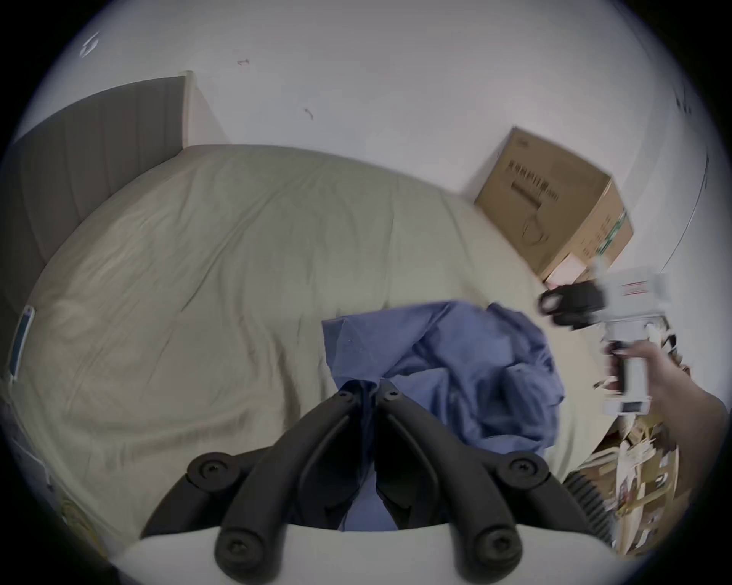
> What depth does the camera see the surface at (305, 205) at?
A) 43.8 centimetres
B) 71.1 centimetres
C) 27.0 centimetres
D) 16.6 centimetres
A
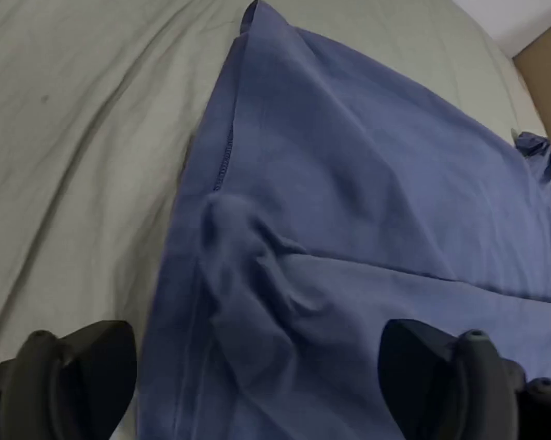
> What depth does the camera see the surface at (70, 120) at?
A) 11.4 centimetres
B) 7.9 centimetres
A
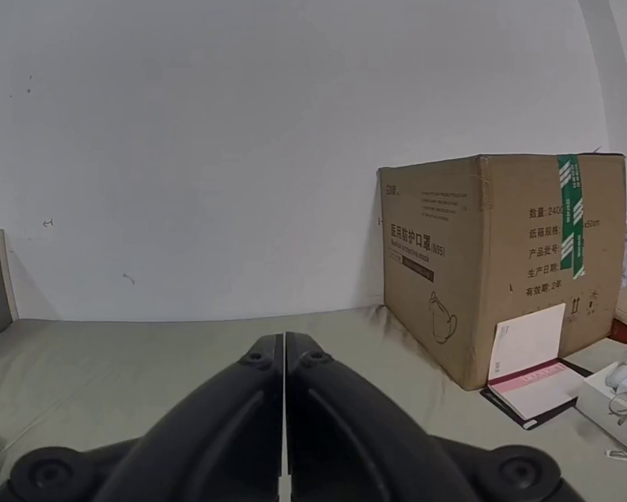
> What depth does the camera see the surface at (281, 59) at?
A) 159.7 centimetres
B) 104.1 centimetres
B
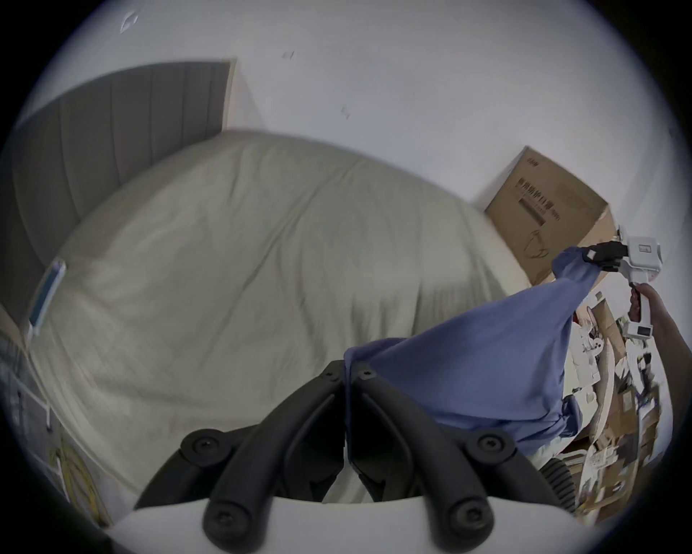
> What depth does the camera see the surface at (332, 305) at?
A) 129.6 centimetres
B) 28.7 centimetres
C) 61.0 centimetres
B
